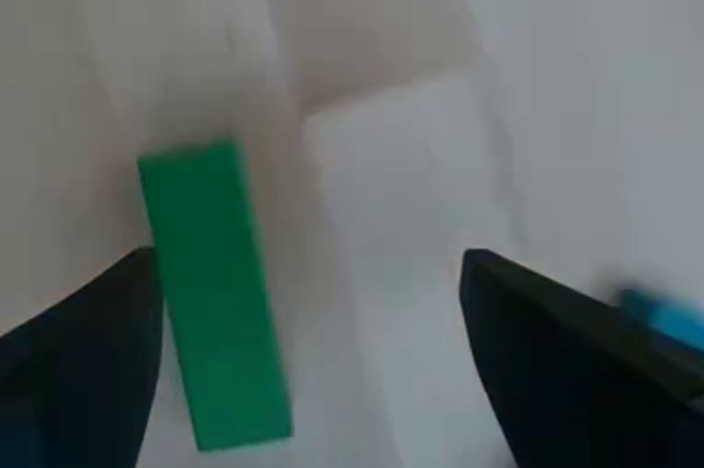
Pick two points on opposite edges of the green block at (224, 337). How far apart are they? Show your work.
Physical size ~ 7.1 cm
Edge pixels: (187, 149), (246, 443)
Apparent size = sqrt((246 - 187)**2 + (443 - 149)**2) = 300 px
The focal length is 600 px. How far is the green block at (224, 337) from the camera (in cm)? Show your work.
Distance = focal length * physical size / apparent size = 600 * 7.1 / 300 = 14.2 cm
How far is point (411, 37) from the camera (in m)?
0.150
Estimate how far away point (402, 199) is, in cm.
15.3
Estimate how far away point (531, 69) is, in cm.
15.0
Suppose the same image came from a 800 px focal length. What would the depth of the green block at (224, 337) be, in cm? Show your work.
Distance = focal length * physical size / apparent size = 800 * 7.1 / 300 = 18.9 cm
